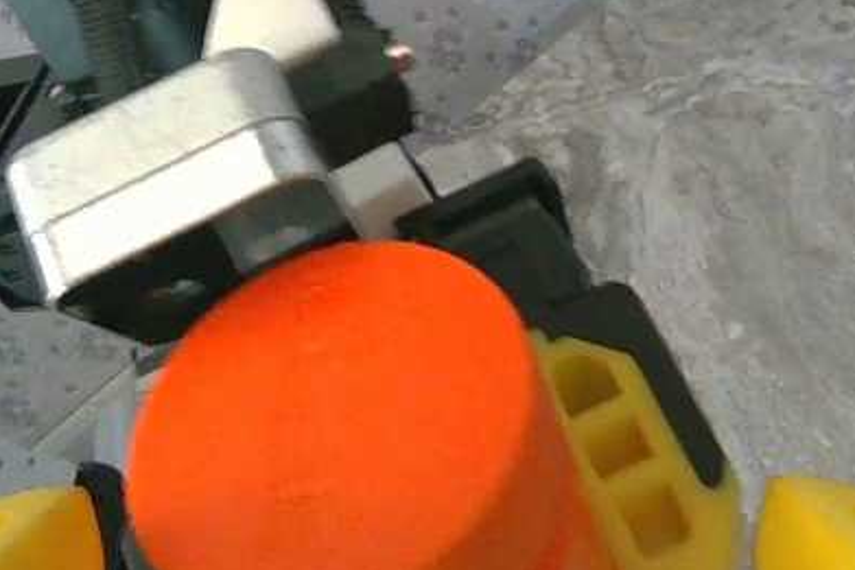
Question: Sideways, where's the orange bottle at (355, 492) compared to the fingertips?
Answer: 0.008 metres left

Question: What depth does the camera see the orange bottle at (355, 492) at?
Answer: around 0.088 metres

